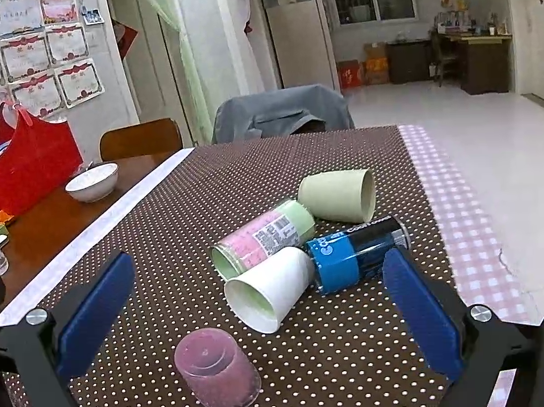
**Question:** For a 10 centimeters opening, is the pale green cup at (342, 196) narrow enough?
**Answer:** Yes.

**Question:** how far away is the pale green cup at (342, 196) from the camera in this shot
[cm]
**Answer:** 42.3 centimeters.

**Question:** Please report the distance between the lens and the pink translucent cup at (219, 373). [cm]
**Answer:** 20.3 centimeters.

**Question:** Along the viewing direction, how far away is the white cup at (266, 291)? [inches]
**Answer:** 11.2 inches.

